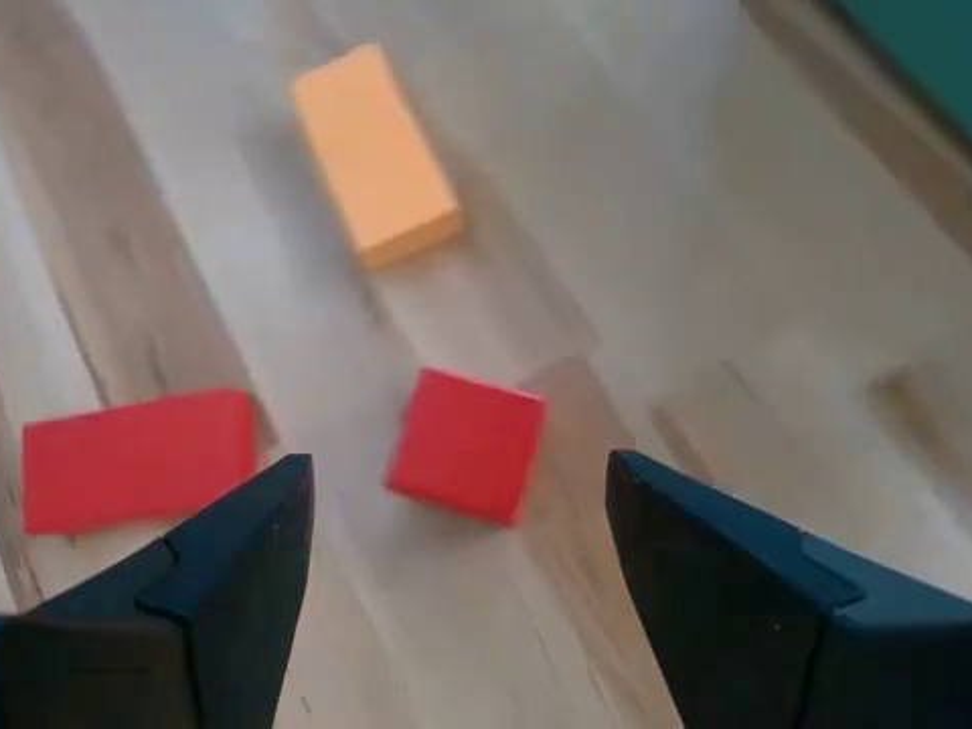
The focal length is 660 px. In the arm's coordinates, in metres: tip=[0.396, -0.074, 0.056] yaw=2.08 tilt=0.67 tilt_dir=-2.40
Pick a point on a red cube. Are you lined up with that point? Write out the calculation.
Red cube: pixel (468, 444)
Spot straight below the gripper: (484, 498)
Gap right in the picture ≈ -0.003 m
Gap up in the picture ≈ 0.012 m
Picture right, in the arm's axes = (cos(yaw), sin(yaw)) = (cos(2.08), sin(2.08)) = (-0.487, 0.873)
Picture up, in the arm's axes = (-sin(yaw), cos(yaw)) = (-0.873, -0.487)
Move = gap right × picture right + gap up × picture up = -0.003 × (-0.487, 0.873) + 0.012 × (-0.873, -0.487) = (-0.009, -0.008) m
Target = tip + move = (0.396, -0.074) + (-0.009, -0.008) = (0.387, -0.082) m
Distance to move = √((-0.009)² + (-0.008)²) = 0.012 m
Lined up (within 0.02 m)? 0.012 < 0.02, so yes
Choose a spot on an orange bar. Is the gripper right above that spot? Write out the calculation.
Orange bar: pixel (375, 152)
Spot straight below the gripper: (484, 498)
Gap right in the picture ≈ -0.027 m
Gap up in the picture ≈ 0.097 m
Picture right, in the arm's axes = (cos(yaw), sin(yaw)) = (cos(2.08), sin(2.08)) = (-0.487, 0.873)
Picture up, in the arm's axes = (-sin(yaw), cos(yaw)) = (-0.873, -0.487)
Move = gap right × picture right + gap up × picture up = -0.027 × (-0.487, 0.873) + 0.097 × (-0.873, -0.487) = (-0.072, -0.071) m
Target = tip + move = (0.396, -0.074) + (-0.072, -0.071) = (0.324, -0.145) m
Distance to move = √((-0.072)² + (-0.071)²) = 0.101 m
Lined up (within 0.02 m)? 0.101 ≥ 0.02, so no
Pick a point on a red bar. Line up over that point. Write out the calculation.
Red bar: pixel (138, 460)
Spot straight below the gripper: (484, 498)
Gap right in the picture ≈ -0.091 m
Gap up in the picture ≈ 0.012 m
Picture right, in the arm's axes = (cos(yaw), sin(yaw)) = (cos(2.08), sin(2.08)) = (-0.487, 0.873)
Picture up, in the arm's axes = (-sin(yaw), cos(yaw)) = (-0.873, -0.487)
Move = gap right × picture right + gap up × picture up = -0.091 × (-0.487, 0.873) + 0.012 × (-0.873, -0.487) = (0.034, -0.085) m
Target = tip + move = (0.396, -0.074) + (0.034, -0.085) = (0.430, -0.159) m
Distance to move = √(0.034² + (-0.085)²) = 0.092 m
Lined up already (within 0.02 m)? 0.092 ≥ 0.02, so no
